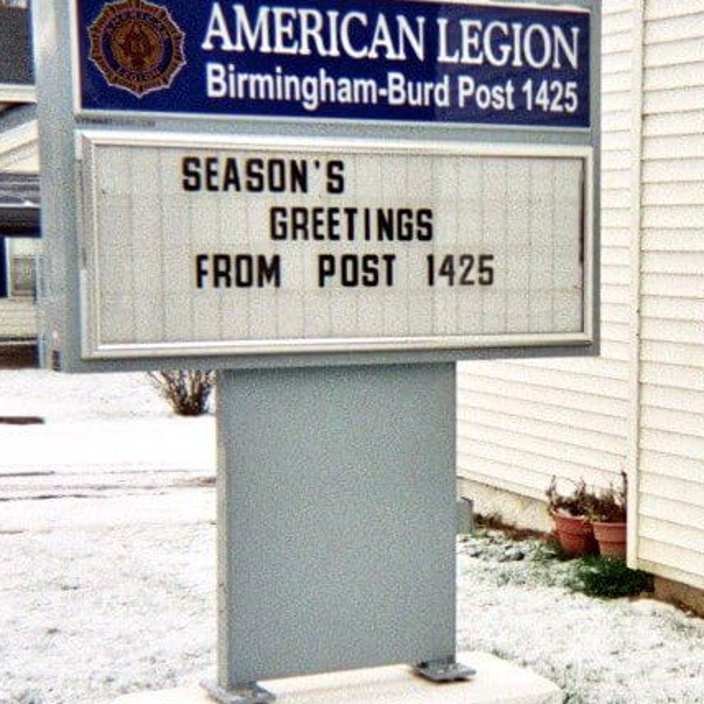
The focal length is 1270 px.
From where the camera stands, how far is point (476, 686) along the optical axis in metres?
5.67

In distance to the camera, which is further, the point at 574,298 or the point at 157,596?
the point at 157,596

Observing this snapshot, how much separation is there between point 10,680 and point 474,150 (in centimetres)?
335

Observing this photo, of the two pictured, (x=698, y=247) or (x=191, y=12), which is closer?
(x=191, y=12)

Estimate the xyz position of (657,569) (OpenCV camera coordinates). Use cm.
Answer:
(174, 124, 731)

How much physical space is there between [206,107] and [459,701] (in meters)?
2.72

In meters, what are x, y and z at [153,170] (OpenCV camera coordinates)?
(-0.78, -0.72, 4.95)

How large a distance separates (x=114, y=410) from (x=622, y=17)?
976cm

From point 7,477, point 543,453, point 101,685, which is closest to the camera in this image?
point 101,685

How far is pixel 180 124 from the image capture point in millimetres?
4969

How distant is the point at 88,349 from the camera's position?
4871 mm

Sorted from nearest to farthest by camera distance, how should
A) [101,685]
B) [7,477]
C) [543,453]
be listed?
[101,685] < [543,453] < [7,477]

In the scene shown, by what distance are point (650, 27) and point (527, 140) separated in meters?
2.06

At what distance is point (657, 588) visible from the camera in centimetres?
737

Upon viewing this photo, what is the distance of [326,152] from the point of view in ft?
17.1

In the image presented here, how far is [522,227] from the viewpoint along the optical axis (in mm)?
5621

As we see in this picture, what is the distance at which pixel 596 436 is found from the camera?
27.1 feet

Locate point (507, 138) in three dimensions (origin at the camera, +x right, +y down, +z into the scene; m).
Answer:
(0.69, -0.94, 5.56)

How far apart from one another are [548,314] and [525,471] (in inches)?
136

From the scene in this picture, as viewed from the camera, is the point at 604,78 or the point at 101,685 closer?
the point at 101,685

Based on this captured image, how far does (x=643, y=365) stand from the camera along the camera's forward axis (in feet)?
24.1

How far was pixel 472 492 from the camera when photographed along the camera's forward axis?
31.6 feet

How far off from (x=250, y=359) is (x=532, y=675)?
2.02m
